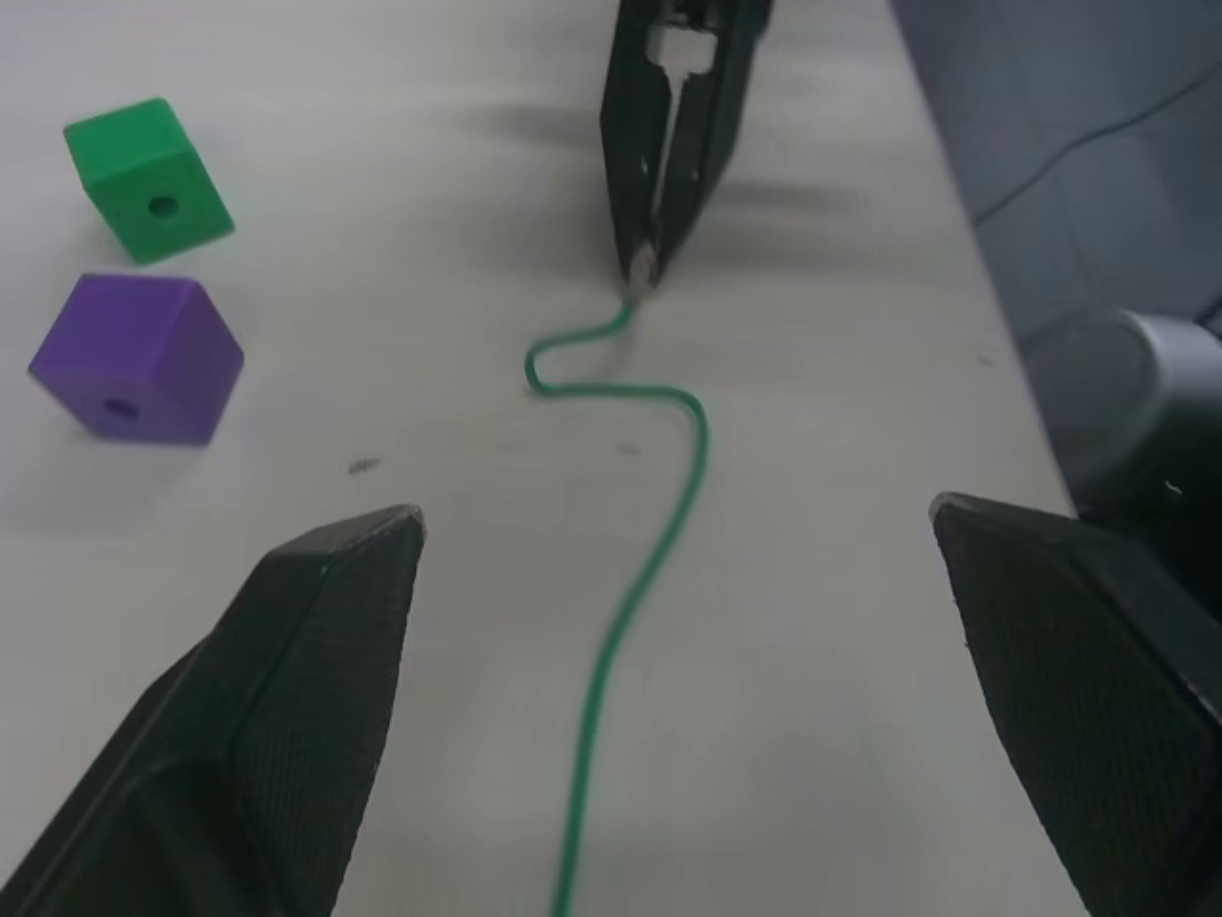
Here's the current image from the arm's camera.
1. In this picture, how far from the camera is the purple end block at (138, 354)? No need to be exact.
16 cm
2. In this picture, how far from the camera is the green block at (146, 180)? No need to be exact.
20 cm
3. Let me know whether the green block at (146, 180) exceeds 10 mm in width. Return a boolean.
True
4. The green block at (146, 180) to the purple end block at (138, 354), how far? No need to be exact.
7 cm
